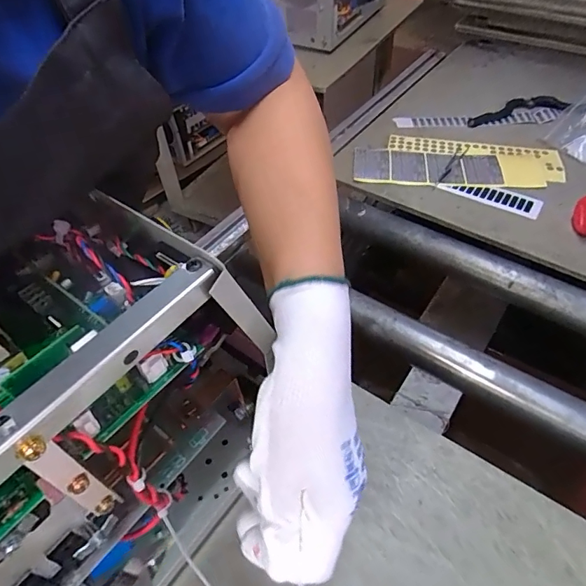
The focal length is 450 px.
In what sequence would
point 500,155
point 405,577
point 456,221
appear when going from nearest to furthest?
point 405,577, point 456,221, point 500,155

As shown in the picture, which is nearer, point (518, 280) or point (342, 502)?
point (342, 502)

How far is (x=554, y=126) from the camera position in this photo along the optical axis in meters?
0.694

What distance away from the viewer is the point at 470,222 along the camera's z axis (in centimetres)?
59.4

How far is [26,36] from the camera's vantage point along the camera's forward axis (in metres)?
0.185

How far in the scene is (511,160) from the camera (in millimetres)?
665

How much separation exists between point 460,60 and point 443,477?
3.122 ft

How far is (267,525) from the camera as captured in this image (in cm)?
23.8

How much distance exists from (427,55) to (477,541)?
0.917m

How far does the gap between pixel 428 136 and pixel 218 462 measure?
596 millimetres

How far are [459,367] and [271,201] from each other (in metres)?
0.302

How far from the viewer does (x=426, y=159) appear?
0.675 m

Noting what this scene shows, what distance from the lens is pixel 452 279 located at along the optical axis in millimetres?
774

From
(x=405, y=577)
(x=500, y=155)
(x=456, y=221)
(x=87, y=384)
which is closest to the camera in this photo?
(x=87, y=384)

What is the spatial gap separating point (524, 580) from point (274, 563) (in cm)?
21.6

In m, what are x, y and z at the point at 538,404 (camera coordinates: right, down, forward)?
(0.246, 0.111, 0.440)

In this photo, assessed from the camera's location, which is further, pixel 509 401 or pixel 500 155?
pixel 500 155

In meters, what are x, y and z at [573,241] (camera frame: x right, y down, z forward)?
(0.368, -0.068, 0.569)

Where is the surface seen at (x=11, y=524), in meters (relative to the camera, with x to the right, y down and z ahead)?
(-0.117, 0.096, 0.195)

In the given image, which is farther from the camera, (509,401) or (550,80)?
(550,80)

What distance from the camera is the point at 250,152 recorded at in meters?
0.309

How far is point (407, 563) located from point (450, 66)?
3.371ft

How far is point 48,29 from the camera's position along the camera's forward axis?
0.618 ft
